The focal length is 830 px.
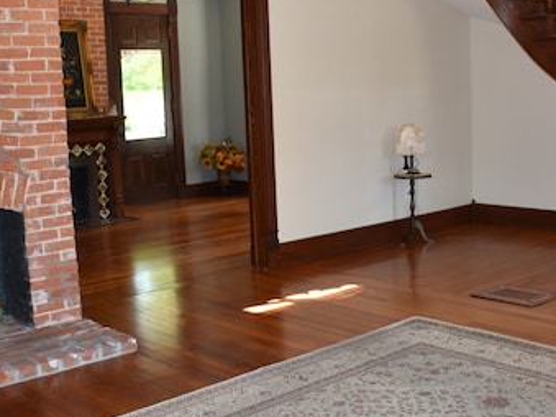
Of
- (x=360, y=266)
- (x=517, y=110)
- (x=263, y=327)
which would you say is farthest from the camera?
(x=517, y=110)

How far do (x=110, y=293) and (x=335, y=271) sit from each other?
5.91 feet

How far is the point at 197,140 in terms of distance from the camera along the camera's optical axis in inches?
464

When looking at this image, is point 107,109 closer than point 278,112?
No

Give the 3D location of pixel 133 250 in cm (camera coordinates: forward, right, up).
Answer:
(810, -139, -40)

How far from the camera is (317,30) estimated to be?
7301mm

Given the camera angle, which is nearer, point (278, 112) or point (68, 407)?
point (68, 407)

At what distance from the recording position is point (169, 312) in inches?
231

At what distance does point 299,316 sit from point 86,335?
138cm

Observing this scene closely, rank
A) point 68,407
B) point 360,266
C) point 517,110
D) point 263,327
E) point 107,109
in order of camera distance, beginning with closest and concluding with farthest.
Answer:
point 68,407 → point 263,327 → point 360,266 → point 517,110 → point 107,109

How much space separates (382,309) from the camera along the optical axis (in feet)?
18.5

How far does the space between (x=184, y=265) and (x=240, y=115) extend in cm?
473

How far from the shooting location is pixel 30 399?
4359 millimetres

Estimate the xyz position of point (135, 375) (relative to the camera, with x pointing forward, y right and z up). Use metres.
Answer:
(4.62, -0.78, -0.91)

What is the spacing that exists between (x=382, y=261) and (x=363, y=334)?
2088 mm

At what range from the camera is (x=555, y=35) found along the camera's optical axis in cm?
697

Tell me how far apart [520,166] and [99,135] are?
485 centimetres

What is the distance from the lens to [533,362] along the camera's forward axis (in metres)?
4.42

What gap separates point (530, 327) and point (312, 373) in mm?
1516

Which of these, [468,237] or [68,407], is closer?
[68,407]

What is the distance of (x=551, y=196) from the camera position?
8336mm

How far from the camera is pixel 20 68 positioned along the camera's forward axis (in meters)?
5.11

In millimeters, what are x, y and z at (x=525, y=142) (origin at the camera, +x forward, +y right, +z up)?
(8478, 2595, 696)
